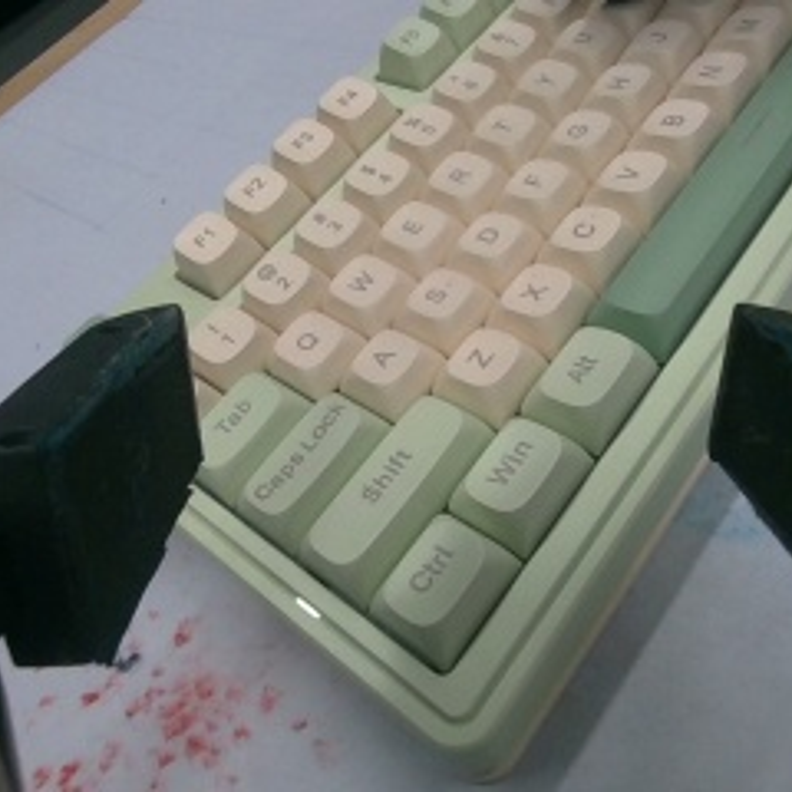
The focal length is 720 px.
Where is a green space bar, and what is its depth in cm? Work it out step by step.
Location: (678, 265)
Opposite edges: (717, 143), (785, 190)
Span in the image = √((785 - 717)² + (190 - 143)²) = 83 px
True span ≈ 1.8 cm
Depth = focal length · true span / span in the image = 720 · 1.8 / 83 = 15.6 cm
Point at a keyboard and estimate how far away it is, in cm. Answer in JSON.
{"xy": [585, 173], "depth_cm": 16.7}
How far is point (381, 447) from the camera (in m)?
0.138
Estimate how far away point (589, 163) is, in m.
0.167
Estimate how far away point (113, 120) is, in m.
0.325
